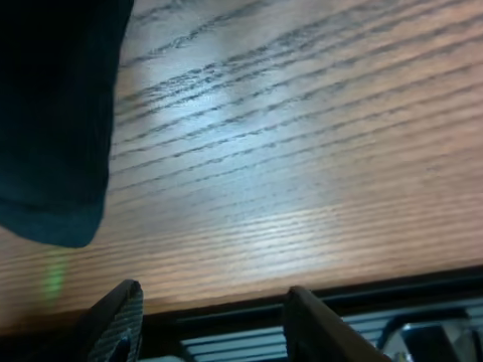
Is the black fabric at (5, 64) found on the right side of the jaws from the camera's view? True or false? false
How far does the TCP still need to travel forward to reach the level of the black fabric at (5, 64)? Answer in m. 0.019 m
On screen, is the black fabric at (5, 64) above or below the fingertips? above
